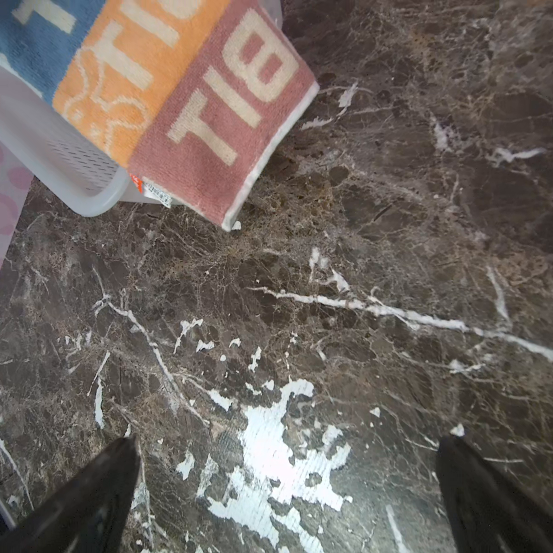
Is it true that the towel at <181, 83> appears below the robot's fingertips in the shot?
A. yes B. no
B. no
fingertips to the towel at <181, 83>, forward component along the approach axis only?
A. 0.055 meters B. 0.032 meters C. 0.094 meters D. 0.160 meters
D. 0.160 meters
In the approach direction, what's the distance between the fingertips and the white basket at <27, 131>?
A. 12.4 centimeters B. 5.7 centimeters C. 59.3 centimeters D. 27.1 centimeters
D. 27.1 centimeters
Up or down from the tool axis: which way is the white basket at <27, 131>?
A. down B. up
B. up
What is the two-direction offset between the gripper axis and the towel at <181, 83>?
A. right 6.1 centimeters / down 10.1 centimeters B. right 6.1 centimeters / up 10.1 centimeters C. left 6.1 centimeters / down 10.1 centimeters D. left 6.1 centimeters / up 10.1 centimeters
D. left 6.1 centimeters / up 10.1 centimeters
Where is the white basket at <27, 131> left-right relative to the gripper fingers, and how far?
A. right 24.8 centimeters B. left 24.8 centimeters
B. left 24.8 centimeters
